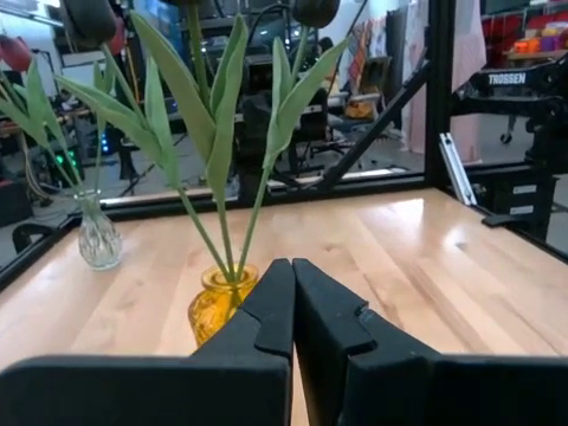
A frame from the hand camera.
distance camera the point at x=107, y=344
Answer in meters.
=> Approximately 0.381 meters.
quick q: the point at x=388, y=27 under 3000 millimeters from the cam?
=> no
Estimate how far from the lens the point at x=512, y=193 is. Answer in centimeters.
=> Depth: 78.6 centimeters.
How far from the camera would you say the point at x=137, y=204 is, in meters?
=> 0.790 meters or so.
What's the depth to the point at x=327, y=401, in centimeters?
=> Close to 7.3 centimeters.
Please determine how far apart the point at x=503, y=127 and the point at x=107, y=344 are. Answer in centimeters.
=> Approximately 544.5 centimeters.
